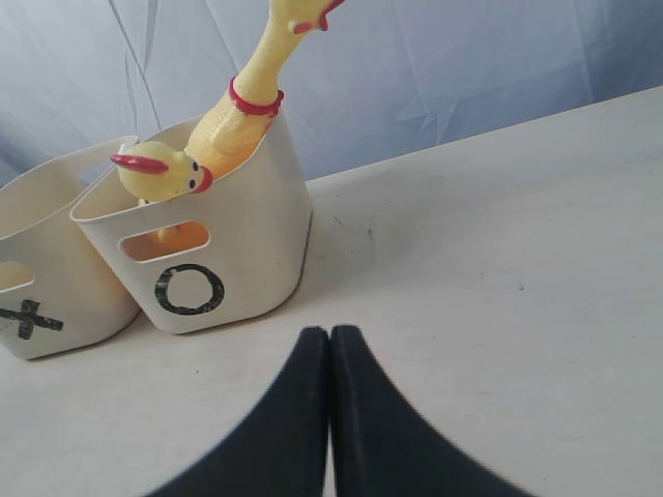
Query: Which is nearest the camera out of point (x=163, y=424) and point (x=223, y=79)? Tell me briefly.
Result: Comparing how far point (x=163, y=424) and point (x=223, y=79) are from the camera, the nearer is point (x=163, y=424).
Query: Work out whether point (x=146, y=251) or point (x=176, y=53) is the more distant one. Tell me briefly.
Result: Between point (x=176, y=53) and point (x=146, y=251), the one that lies farther from the camera is point (x=176, y=53).
